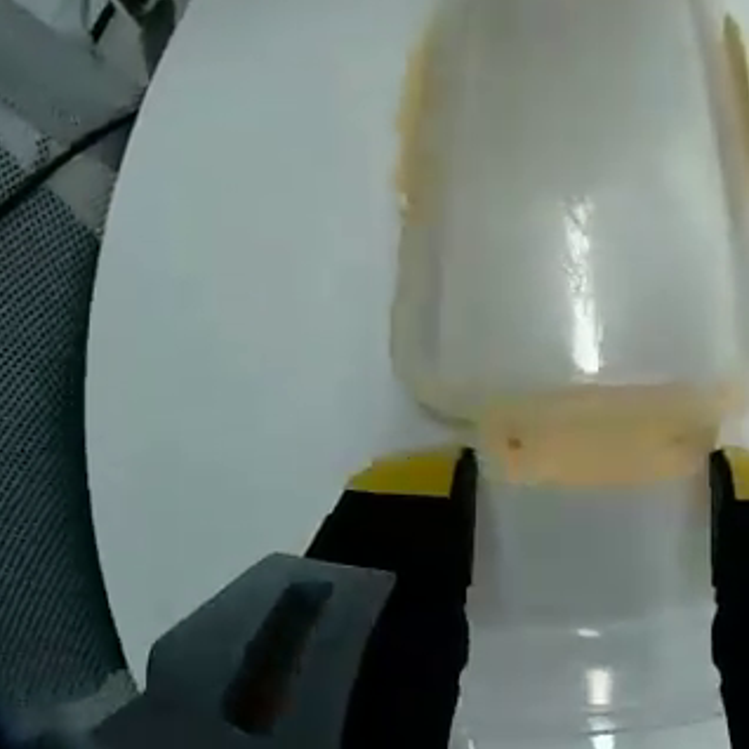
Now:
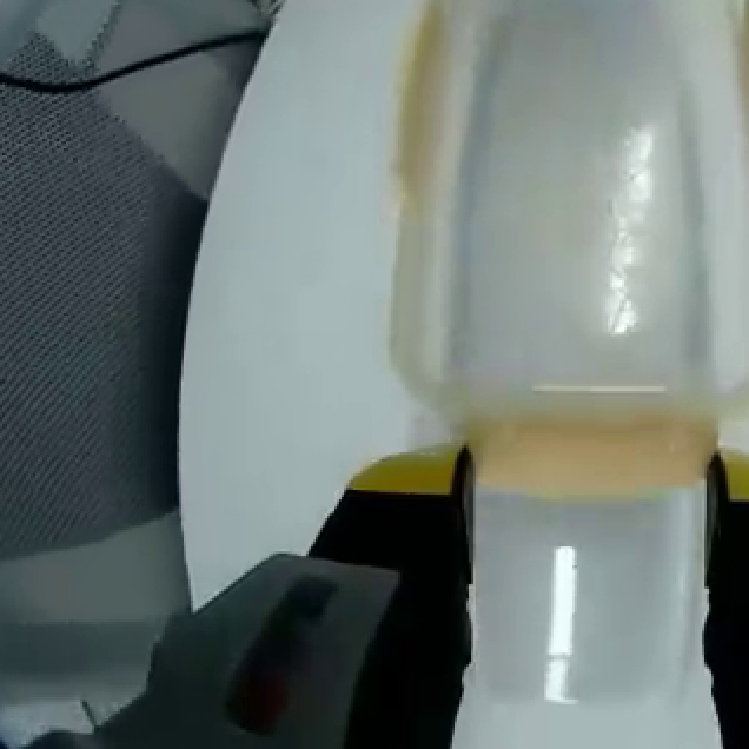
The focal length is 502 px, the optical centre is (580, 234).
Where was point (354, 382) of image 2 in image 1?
hidden
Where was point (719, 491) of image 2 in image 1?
on the gripper
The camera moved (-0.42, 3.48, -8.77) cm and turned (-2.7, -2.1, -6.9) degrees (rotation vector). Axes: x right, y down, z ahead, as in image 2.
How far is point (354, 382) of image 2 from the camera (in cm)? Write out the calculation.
Same point in image 1: hidden, so can't triangulate
Estimated depth ≈ 20.2 cm
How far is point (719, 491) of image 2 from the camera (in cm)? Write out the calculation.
Same point in image 1: it moves with the camera, so can't triangulate
Estimated depth ≈ 8.8 cm
